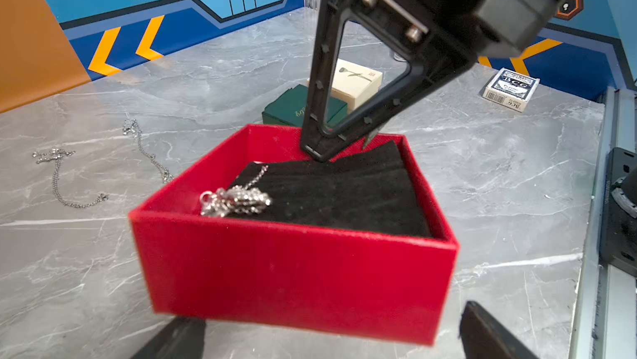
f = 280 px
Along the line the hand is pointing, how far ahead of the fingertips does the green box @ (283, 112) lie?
About 29.6 cm along the axis.

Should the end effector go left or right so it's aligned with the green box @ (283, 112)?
Left.

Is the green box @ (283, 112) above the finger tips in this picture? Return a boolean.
True.

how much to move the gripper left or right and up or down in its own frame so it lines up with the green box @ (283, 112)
Move 6.8 cm left and 2.9 cm down.

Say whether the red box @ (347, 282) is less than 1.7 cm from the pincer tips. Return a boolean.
False

